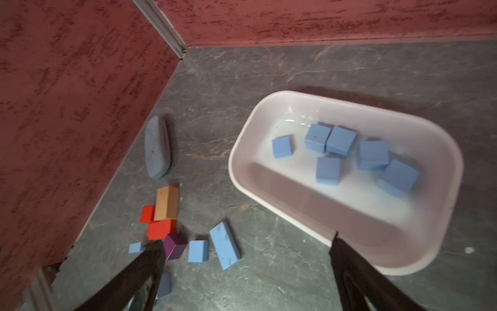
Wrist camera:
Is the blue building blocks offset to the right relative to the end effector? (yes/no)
yes
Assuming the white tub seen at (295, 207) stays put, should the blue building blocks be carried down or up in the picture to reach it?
down
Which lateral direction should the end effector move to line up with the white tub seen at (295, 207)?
right
